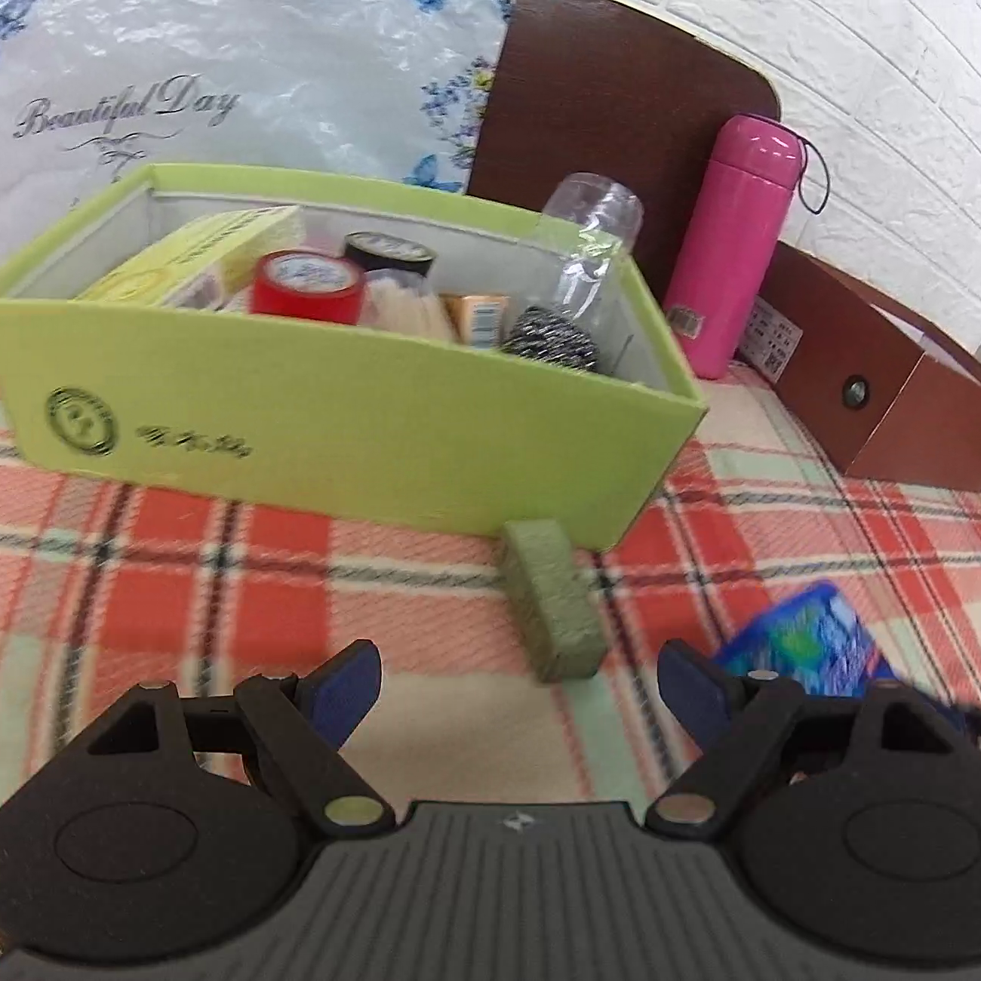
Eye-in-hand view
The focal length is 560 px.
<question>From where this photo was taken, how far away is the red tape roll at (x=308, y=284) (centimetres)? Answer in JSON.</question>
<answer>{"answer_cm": 18.6}</answer>
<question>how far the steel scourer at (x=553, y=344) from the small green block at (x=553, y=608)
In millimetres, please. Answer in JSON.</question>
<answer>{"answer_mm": 122}</answer>
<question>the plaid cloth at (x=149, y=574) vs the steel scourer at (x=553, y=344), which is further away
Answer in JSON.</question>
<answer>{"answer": "steel scourer"}</answer>
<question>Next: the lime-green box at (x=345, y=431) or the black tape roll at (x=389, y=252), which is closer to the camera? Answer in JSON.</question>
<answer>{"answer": "lime-green box"}</answer>
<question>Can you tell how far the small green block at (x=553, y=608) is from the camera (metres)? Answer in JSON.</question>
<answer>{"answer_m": 0.190}</answer>
